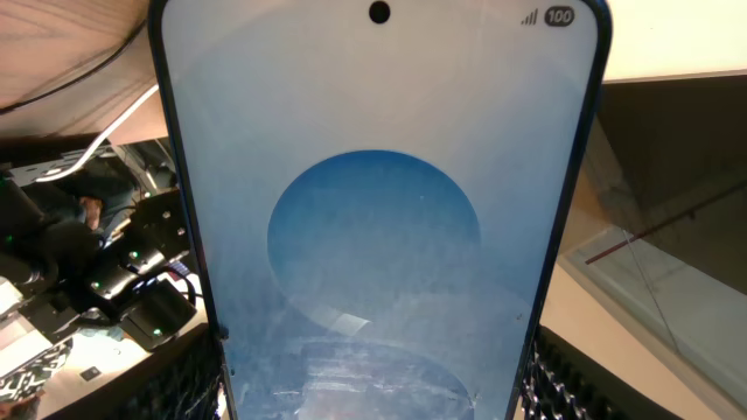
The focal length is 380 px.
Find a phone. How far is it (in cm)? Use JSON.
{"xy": [379, 120], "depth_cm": 7.0}
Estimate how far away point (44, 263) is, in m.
0.398
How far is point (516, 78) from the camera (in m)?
0.067
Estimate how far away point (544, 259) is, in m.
0.080
